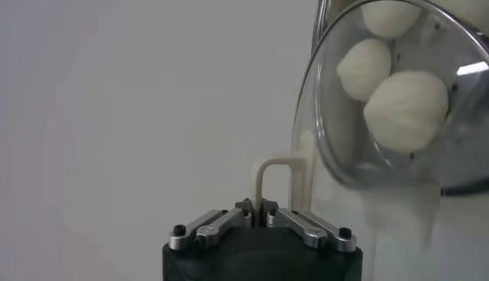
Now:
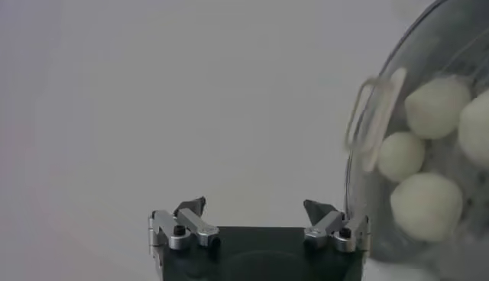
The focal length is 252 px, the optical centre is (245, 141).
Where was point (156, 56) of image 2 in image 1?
[66, 55]
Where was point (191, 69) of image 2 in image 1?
[112, 59]
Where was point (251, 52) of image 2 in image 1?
[176, 22]
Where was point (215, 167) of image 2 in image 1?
[175, 162]
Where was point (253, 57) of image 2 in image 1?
[179, 27]
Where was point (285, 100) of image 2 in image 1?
[229, 66]
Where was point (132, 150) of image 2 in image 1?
[76, 171]
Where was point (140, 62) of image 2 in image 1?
[49, 68]
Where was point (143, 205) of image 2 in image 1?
[108, 227]
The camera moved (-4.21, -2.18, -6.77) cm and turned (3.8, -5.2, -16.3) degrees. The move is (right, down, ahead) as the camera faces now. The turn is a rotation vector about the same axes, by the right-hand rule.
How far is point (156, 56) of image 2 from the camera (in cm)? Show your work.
Match in image 1: (66, 55)
Lens distortion: small
Without the rotation = (66, 55) rotated by (-3.8, 5.2, 16.3) degrees = (128, 37)
Parallax in x = 128 - 156 = -28 px
Pixels from centre = 128 - 245 = -117 px
Depth = (focal length × move right - pixels from centre × move ahead) / parallax = (252 × (-4.21) - (-117) × (-6.77)) / (-28) = (-1060.92 - 792.09) / (-28) = -1853.01 / (-28) = 66.2 cm
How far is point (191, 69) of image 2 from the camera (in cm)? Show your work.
Match in image 1: (112, 59)
Lens distortion: small
Without the rotation = (112, 59) rotated by (-3.8, 5.2, 16.3) degrees = (166, 51)
Parallax in x = 166 - 191 = -25 px
Pixels from centre = 166 - 245 = -79 px
Depth = (focal length × move right - pixels from centre × move ahead) / parallax = (252 × (-4.21) - (-79) × (-6.77)) / (-25) = (-1060.92 - 534.83) / (-25) = -1595.75 / (-25) = 63.8 cm
